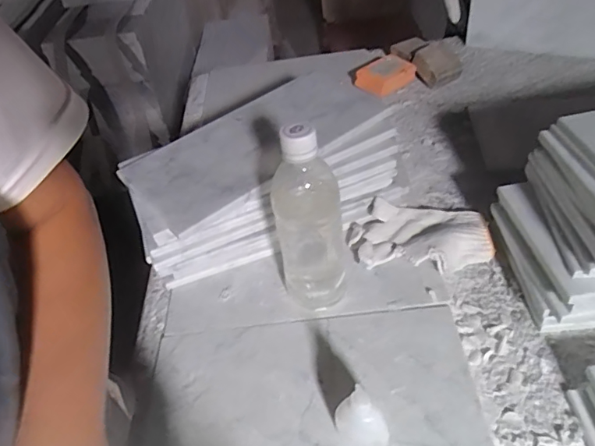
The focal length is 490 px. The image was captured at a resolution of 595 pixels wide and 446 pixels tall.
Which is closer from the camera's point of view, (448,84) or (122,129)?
(448,84)

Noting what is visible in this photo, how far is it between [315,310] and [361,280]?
67 millimetres

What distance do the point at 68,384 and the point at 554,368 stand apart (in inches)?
16.27

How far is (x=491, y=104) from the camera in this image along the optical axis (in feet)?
2.50

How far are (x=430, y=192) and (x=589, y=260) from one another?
0.26 metres

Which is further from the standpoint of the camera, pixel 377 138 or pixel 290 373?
pixel 377 138

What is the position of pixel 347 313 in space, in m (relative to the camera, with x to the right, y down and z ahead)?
(0.053, 0.096, 0.516)

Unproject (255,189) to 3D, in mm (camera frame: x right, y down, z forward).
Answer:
(-45, -36, 534)

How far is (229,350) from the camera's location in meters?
0.51

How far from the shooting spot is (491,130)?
0.70m

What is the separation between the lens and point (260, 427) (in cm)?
44.2

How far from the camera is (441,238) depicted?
543 millimetres

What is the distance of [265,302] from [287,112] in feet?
0.86

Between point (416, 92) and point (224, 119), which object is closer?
point (224, 119)

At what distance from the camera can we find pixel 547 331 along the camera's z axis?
1.580ft

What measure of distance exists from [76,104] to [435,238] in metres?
0.38

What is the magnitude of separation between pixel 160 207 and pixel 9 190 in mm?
231

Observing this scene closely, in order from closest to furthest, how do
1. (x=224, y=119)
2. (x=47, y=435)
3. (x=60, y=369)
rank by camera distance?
(x=47, y=435), (x=60, y=369), (x=224, y=119)

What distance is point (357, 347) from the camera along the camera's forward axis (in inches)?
19.14

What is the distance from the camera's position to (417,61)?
831 millimetres

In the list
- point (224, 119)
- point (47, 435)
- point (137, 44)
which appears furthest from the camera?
point (137, 44)

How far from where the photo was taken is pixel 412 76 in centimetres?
82.2

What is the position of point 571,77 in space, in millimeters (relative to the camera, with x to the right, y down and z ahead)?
(463, -246, 821)
